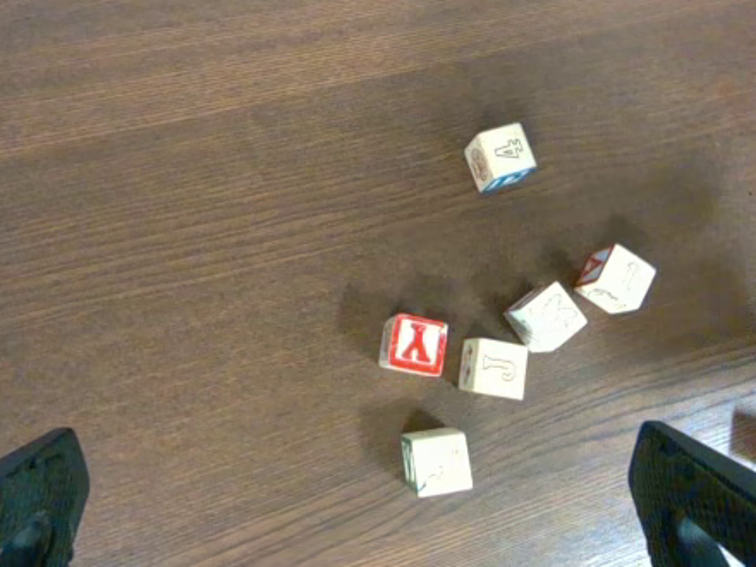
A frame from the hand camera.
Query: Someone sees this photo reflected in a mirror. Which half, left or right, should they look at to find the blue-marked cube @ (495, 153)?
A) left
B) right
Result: A
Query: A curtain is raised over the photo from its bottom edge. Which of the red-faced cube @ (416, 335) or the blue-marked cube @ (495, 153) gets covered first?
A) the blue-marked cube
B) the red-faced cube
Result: B
